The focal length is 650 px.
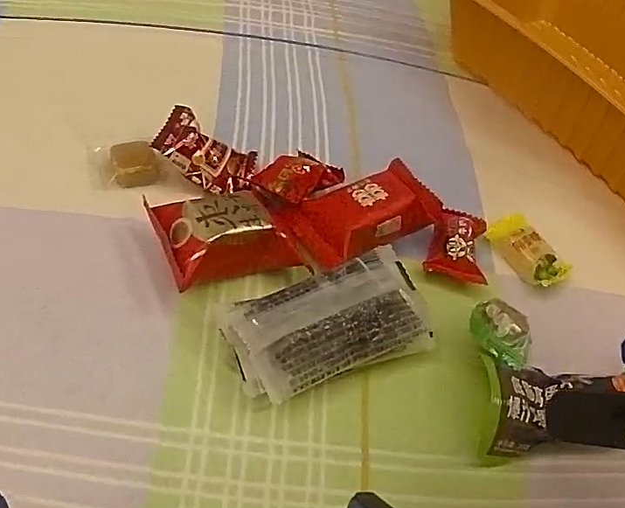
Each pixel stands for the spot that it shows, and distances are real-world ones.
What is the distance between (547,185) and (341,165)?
0.435 feet

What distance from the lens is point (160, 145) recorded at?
0.939ft

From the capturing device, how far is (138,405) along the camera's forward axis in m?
0.229

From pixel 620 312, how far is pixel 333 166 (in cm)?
17.3

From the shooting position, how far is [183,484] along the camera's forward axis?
214mm

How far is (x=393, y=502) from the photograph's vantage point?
0.749 ft

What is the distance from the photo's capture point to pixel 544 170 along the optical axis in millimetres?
386

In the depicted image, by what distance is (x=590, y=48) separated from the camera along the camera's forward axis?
51.0 cm

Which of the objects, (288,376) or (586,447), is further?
(586,447)

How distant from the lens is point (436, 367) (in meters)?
0.272

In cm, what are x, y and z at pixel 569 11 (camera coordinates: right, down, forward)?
(23.0, -21.2, 51.1)

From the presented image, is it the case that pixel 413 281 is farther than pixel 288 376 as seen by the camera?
Yes

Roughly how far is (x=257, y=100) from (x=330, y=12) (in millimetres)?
132

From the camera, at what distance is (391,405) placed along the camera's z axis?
25.5 cm

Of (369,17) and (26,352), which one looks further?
(369,17)

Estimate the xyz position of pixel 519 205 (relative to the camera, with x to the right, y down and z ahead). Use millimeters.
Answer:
(118, -29, 358)

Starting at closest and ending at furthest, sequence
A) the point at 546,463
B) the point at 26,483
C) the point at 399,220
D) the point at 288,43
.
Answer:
1. the point at 26,483
2. the point at 546,463
3. the point at 399,220
4. the point at 288,43

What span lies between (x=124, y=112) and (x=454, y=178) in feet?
0.597

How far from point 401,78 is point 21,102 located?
0.233 meters

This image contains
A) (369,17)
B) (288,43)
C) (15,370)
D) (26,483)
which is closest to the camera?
(26,483)

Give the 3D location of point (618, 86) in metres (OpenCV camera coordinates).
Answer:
(0.258, -0.144, 0.490)

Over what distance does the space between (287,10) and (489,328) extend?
28.0 cm

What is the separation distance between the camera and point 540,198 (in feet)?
1.207
